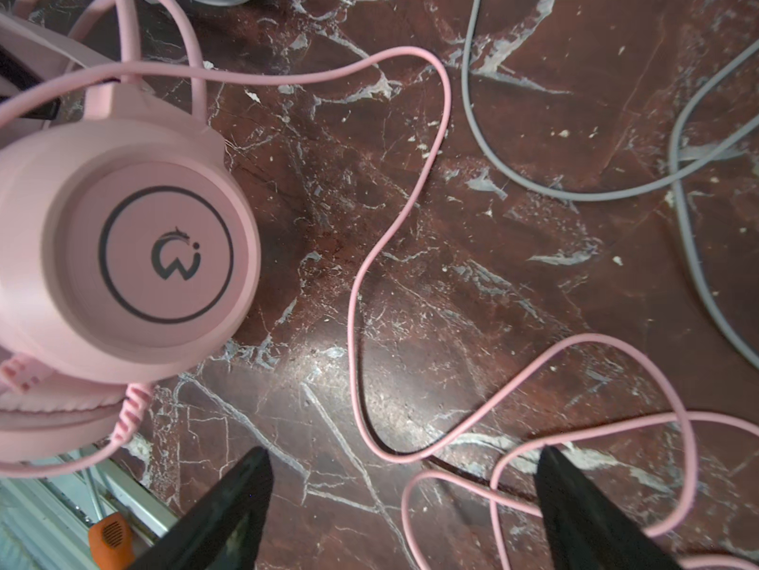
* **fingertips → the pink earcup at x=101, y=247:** 12 centimeters.
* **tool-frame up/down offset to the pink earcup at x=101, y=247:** 5 centimeters up.
